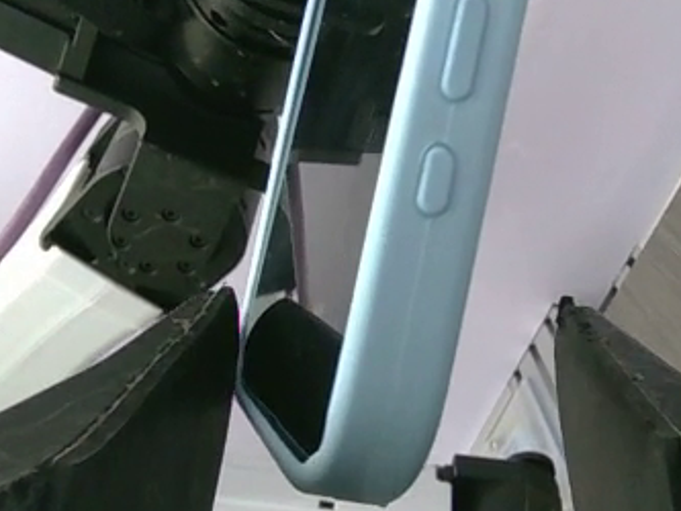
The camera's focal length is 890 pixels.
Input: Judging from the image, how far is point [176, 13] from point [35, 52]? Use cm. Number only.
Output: 5.7
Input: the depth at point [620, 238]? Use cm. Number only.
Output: 77.1
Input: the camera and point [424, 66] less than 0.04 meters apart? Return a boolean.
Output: False
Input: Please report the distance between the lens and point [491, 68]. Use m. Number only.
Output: 0.091
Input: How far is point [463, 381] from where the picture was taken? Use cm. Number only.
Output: 82.9
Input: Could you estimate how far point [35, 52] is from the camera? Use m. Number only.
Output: 0.293
